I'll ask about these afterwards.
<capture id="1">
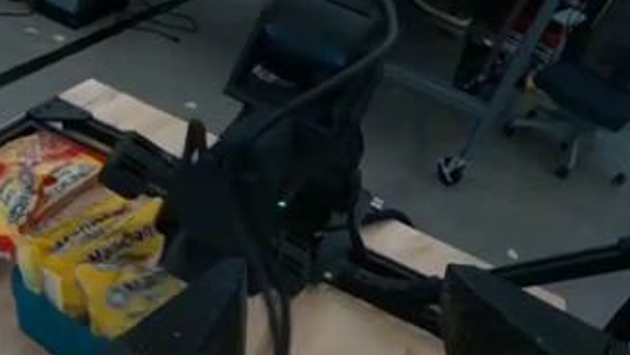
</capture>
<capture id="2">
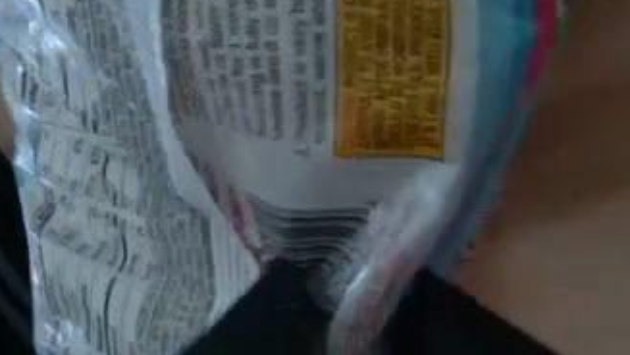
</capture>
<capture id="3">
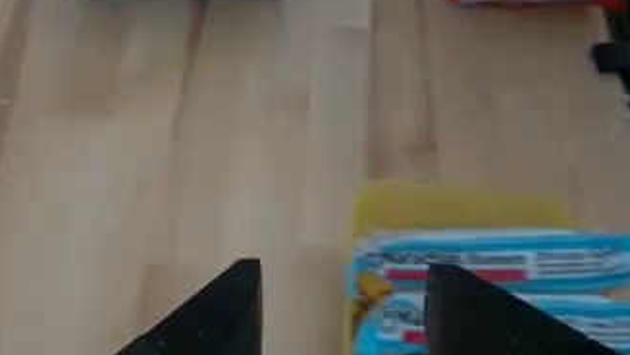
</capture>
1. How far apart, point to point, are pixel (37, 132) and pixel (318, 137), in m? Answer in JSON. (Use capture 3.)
{"estimate_m": 0.2}
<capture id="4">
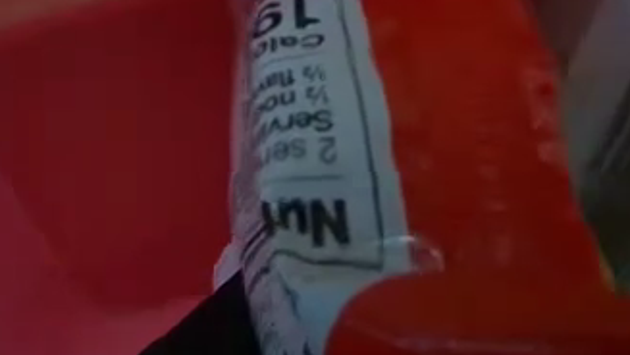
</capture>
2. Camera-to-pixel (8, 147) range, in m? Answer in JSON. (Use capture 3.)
{"estimate_m": 0.4}
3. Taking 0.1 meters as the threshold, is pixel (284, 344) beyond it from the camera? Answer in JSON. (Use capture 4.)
{"estimate": false}
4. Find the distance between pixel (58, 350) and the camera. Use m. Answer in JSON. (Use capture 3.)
{"estimate_m": 0.3}
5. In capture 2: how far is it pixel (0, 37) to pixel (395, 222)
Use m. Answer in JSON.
{"estimate_m": 0.1}
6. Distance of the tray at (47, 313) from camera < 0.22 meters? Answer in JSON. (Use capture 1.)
{"estimate": false}
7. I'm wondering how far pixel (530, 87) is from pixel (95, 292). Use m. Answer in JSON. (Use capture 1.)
{"estimate_m": 3.6}
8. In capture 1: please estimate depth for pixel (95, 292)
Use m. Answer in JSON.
{"estimate_m": 0.5}
